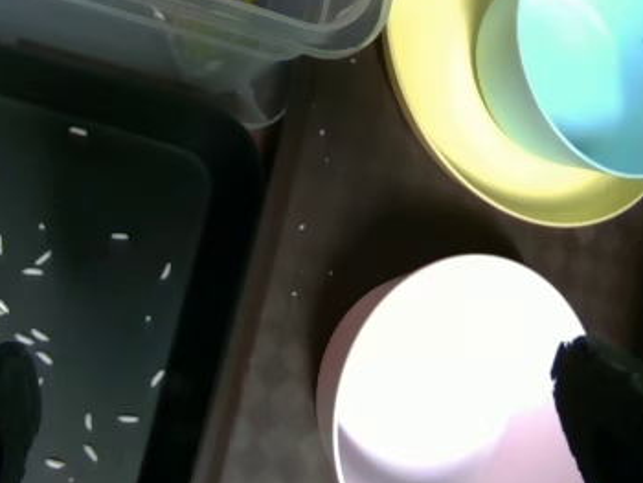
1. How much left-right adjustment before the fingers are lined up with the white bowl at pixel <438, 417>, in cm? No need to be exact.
Right 6 centimetres
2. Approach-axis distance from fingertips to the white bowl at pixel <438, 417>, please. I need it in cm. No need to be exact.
12 centimetres
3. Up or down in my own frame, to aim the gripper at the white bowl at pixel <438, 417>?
Down
